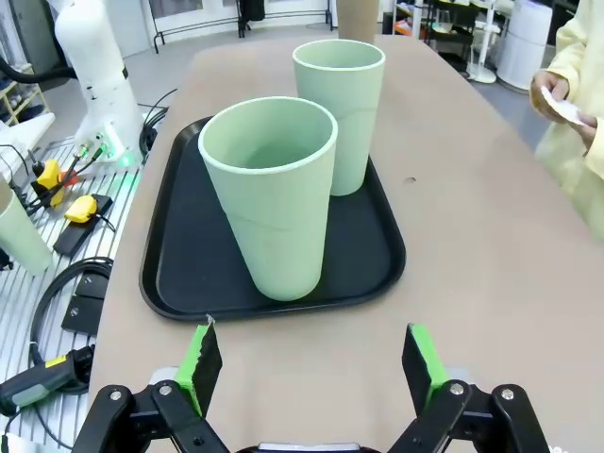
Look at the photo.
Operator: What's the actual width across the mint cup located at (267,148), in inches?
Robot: Maybe 2.9in.
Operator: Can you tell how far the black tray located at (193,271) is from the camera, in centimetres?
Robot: It's about 33.2cm away.
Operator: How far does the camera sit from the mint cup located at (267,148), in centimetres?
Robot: Maybe 26.1cm.
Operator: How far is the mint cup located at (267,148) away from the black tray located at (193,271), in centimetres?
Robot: approx 15.1cm
